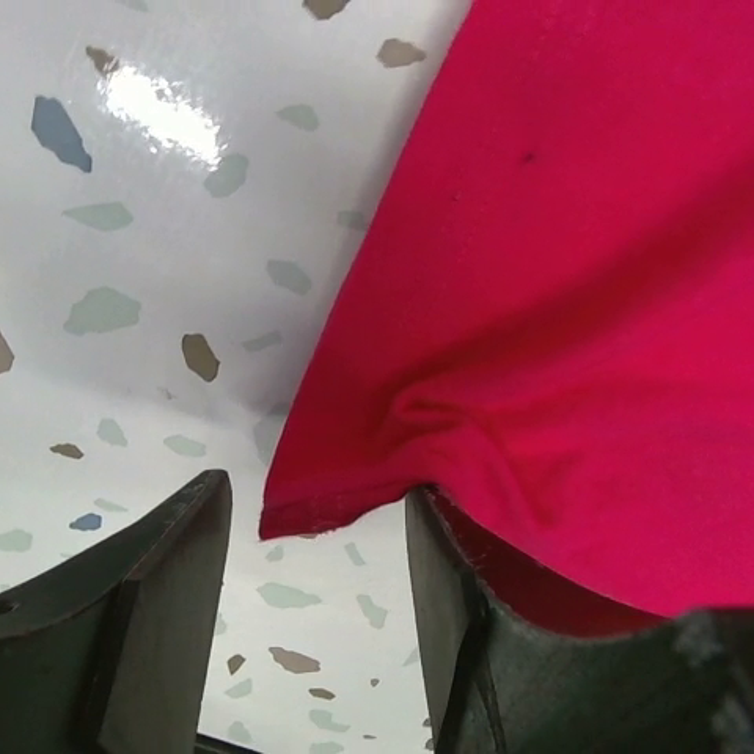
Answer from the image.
How far does the hand have to reach forward to get level with the cloth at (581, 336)? Reply in plain English.
In the gripper's forward direction, the gap from the tips to the cloth measures 0.022 m.
How far sideways must you move the gripper to be aligned with the cloth? Reply in plain English.
Laterally, the cloth lies away from the gripper tips by 0.062 m right.
